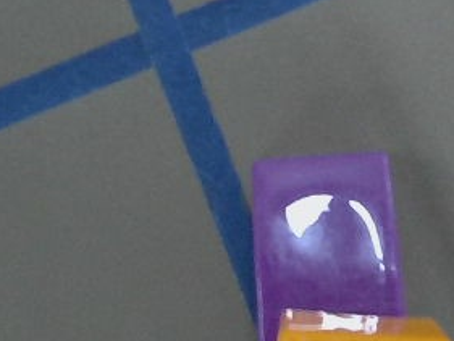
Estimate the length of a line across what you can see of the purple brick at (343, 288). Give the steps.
Physical size: about 3.2 cm
Opposite edges: (256, 293), (403, 285)
Size in the image = sqrt((403 - 256)^2 + (293 - 285)^2) = 147 px
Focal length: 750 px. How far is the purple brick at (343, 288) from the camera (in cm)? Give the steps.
Distance from the camera = focal length * physical size / size in the image = 750 * 3.2 / 147 = 16.3 cm
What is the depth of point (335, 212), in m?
0.16
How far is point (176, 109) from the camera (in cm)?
19.1
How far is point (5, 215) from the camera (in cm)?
19.3
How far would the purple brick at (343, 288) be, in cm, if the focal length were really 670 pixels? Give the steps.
Distance from the camera = focal length * physical size / size in the image = 670 * 3.2 / 147 = 14.6 cm
